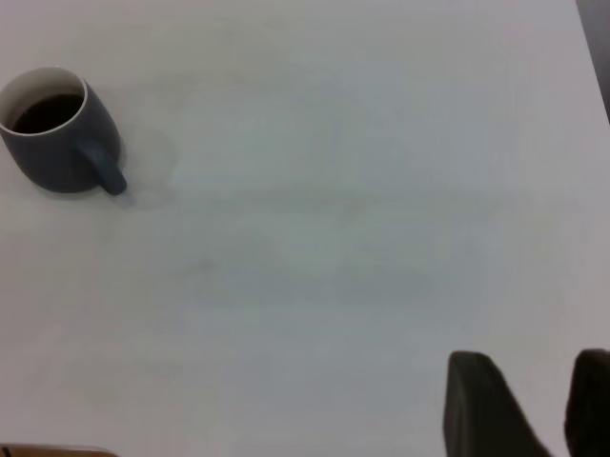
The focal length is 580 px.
1. Of pixel (386, 150) and the cup, which lies nearer to the camera?
cup
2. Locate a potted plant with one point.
Not in the image.
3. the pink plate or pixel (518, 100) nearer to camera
Not in frame.
